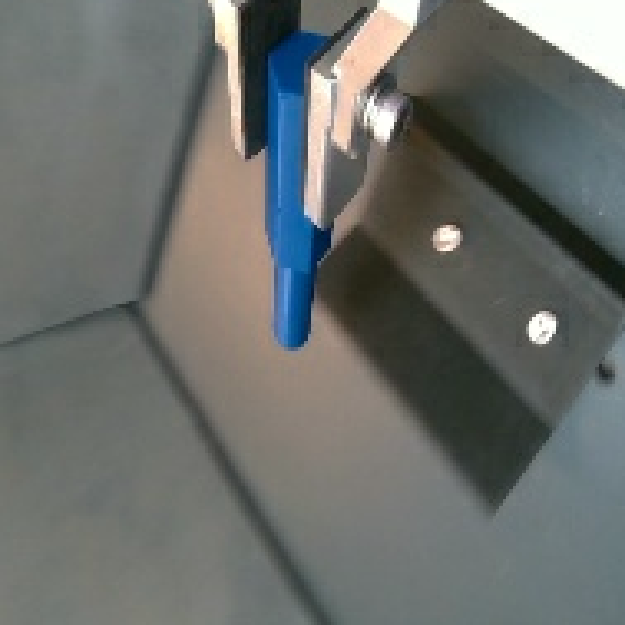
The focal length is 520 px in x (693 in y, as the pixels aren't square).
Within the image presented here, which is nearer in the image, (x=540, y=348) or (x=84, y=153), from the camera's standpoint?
(x=540, y=348)

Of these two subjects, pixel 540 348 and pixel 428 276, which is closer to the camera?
pixel 540 348

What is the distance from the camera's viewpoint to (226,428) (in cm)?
37.9

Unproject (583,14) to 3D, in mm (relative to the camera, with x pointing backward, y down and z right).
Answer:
(-65, -28, 33)

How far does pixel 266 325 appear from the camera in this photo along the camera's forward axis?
34.3 cm

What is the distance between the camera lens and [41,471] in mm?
392

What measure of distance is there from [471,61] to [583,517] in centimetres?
16.2

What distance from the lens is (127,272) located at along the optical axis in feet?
1.334

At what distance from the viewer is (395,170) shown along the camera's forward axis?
266mm

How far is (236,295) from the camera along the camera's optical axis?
0.358m

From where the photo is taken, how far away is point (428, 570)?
29.0cm

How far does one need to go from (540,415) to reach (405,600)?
0.387 ft

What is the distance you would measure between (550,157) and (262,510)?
0.813ft

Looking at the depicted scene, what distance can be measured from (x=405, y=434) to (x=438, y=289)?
0.066 metres

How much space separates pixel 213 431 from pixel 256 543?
0.071 meters

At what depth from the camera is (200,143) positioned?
0.362 metres

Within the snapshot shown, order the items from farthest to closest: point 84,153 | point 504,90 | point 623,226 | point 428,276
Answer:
point 84,153 > point 428,276 > point 504,90 > point 623,226

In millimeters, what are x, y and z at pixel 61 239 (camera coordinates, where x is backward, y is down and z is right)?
(-393, -43, -200)

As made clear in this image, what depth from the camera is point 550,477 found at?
0.804 ft

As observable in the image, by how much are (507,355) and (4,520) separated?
1.205 ft

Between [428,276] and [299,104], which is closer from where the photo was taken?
[299,104]

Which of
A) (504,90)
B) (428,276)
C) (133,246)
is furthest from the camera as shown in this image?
(133,246)

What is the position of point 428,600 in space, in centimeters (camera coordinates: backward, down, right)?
(-29.2, 11.6, 6.2)
